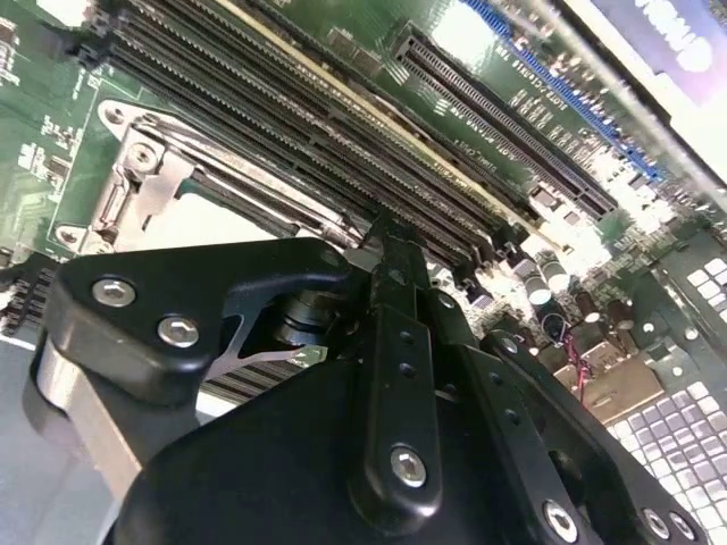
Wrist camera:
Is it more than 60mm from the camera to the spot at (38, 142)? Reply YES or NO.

YES

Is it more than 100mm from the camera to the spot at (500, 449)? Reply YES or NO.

NO

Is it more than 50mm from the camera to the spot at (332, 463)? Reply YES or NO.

YES

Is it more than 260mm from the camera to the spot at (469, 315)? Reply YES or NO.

NO

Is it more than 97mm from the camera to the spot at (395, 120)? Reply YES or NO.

YES

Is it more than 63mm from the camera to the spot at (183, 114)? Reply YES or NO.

YES

